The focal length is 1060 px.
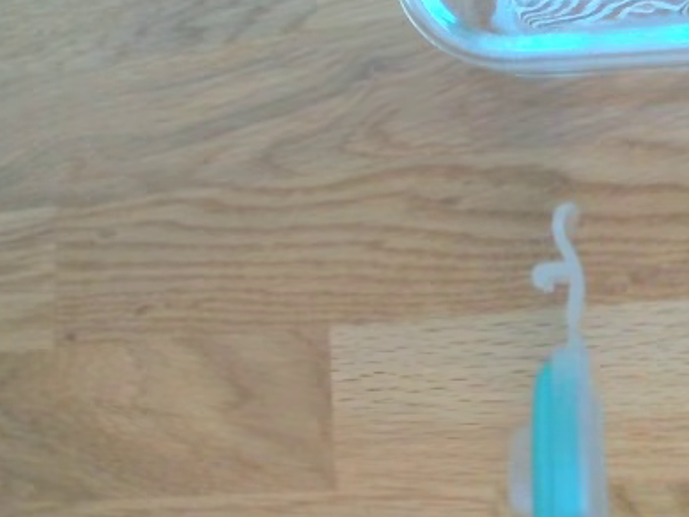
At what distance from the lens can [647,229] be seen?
0.314m

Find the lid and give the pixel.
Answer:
[571, 489]

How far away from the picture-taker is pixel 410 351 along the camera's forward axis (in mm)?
331

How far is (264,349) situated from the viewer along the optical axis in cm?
34.6

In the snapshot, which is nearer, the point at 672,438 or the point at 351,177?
the point at 672,438

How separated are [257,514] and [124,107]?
14.8cm

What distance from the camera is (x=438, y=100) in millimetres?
340

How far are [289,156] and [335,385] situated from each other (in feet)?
0.254

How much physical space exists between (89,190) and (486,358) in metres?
0.153

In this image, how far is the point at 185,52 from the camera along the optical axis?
0.371 m

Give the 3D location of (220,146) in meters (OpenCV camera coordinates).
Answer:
(-0.043, -0.039, 0.362)

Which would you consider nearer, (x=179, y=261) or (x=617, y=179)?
(x=617, y=179)

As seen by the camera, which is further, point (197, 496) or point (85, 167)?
point (85, 167)

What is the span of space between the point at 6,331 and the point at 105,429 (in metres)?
0.053

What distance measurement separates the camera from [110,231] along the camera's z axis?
37.0 cm

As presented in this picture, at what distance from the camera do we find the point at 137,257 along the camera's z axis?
365 mm

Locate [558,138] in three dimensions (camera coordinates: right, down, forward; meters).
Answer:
(0.066, -0.037, 0.326)

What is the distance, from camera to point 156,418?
35.4 centimetres
